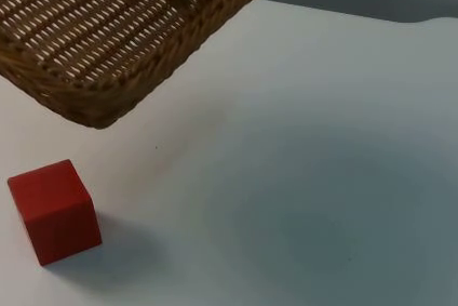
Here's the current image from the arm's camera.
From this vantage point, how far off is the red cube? 46.7 cm
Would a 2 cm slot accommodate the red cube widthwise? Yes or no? no
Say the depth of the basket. 47.3 cm
